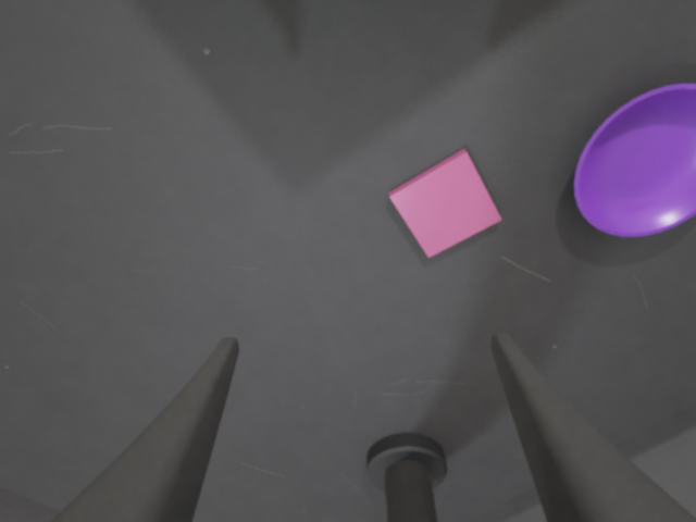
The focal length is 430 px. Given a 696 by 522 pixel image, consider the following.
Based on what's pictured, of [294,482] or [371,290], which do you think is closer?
[371,290]

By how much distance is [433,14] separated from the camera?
0.268m

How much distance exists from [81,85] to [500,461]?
0.542 meters

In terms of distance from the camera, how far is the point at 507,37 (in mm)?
274

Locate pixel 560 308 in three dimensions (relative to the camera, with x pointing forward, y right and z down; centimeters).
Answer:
(38.3, 18.9, 4.2)

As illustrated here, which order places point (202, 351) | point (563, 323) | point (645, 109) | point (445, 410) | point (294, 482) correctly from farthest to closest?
point (294, 482)
point (445, 410)
point (202, 351)
point (563, 323)
point (645, 109)

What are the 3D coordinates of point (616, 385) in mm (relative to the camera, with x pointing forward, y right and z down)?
(432, 268, 124)

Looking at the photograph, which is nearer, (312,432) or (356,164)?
(356,164)

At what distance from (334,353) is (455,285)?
0.133 meters

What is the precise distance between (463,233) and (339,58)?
0.157 metres

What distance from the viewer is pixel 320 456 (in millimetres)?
499

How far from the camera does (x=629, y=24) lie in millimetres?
269

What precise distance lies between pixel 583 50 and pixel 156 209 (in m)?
0.323

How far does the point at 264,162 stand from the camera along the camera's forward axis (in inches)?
12.57

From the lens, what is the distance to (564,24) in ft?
0.885

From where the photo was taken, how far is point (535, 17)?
0.268 meters

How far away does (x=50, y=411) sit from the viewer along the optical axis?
46.8 cm
